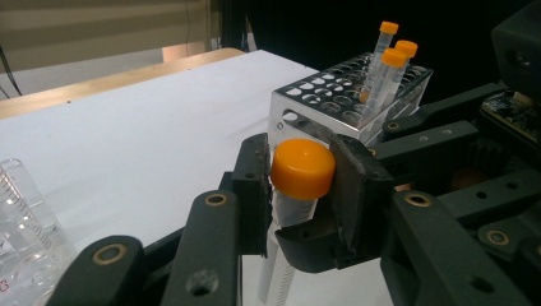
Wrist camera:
Operator: If this photo were turned upside down, would the cap seen at (x=303, y=158) show up to the left or right of the slanted tube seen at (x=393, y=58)?
Robot: right
Operator: Along the camera's left-right direction, which way would the slanted tube have to move to get farther from the cap seen at (x=303, y=158): right or left?
Robot: right
